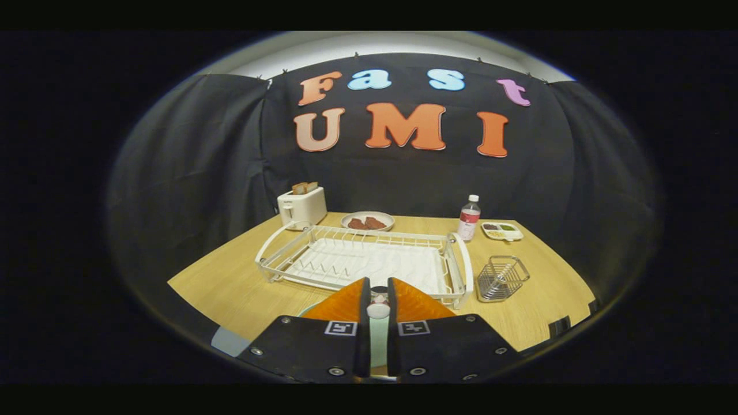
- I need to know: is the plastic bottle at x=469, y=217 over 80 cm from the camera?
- no
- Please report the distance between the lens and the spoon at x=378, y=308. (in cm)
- ~9.8 cm
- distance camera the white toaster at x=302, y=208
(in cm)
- ~61.8 cm
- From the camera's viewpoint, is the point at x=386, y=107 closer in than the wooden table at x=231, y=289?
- no
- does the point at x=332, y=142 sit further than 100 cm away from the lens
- no
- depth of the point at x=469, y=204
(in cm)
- ~52.0 cm
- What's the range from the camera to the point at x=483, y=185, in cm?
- ~73.7 cm
